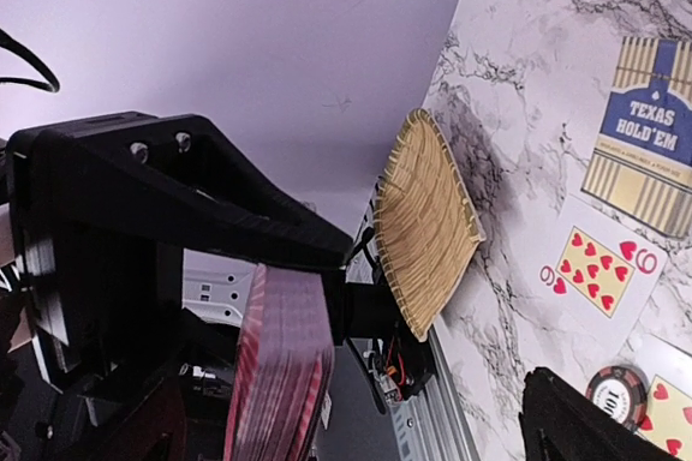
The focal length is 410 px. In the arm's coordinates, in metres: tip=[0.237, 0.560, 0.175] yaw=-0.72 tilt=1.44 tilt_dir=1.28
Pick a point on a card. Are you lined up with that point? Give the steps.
Card: at (598, 270)
Spot straight below the gripper: (685, 371)
Gap right in the picture ≈ -0.034 m
Gap up in the picture ≈ 0.072 m
Picture right, in the arm's axes = (cos(yaw), sin(yaw)) = (cos(-0.72), sin(-0.72)) = (0.752, -0.659)
Picture up, in the arm's axes = (-sin(yaw), cos(yaw)) = (0.659, 0.752)
Move = gap right * picture right + gap up * picture up = -0.034 * (0.752, -0.659) + 0.072 * (0.659, 0.752) = (0.022, 0.077) m
New position = tip + move = (0.237, 0.560) + (0.022, 0.077) = (0.259, 0.637) m
Distance to move = sqrt(0.022^2 + 0.077^2) = 0.080 m
Lined up (within 0.02 m)? 0.080 >= 0.02, so no
